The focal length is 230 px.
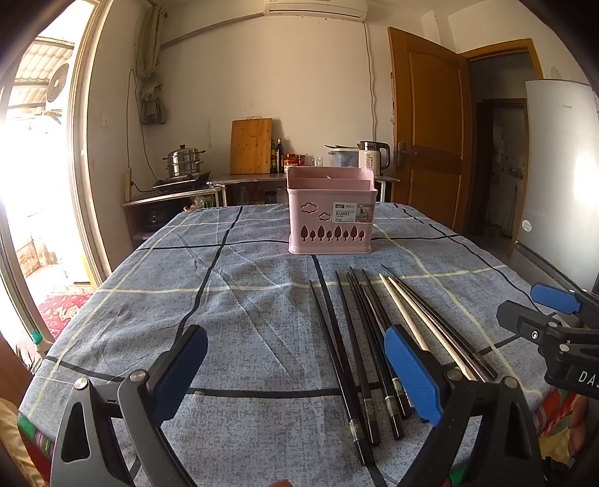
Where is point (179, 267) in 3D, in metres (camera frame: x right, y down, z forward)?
(-0.194, 0.008, 0.347)

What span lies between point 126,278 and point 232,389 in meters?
0.293

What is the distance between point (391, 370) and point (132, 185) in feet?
5.741

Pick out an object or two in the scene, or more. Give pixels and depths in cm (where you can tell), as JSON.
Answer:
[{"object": "wooden door", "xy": [427, 131], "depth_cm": 127.3}, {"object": "counter", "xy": [243, 180], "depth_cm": 130.0}, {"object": "pink utensil basket", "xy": [331, 215], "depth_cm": 36.6}, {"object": "table", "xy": [150, 300], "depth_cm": 26.7}, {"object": "grey fridge", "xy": [558, 180]}]

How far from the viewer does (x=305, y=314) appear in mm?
249

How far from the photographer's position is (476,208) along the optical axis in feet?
7.945

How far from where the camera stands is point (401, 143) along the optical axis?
1.318 m

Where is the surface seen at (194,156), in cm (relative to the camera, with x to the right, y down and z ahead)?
(-69.9, -72.1, 133.4)

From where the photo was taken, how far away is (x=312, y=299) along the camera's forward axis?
276 mm

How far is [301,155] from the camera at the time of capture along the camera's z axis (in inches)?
65.18

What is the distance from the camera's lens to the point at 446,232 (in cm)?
47.8

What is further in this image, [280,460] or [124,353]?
[124,353]

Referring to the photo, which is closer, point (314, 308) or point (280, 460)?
point (280, 460)

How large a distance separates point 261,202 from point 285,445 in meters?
1.675

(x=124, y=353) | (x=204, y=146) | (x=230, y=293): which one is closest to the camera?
(x=124, y=353)

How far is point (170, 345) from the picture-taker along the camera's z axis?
0.197 meters

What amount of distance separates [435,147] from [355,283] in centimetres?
165.2

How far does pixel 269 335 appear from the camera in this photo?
0.721 feet
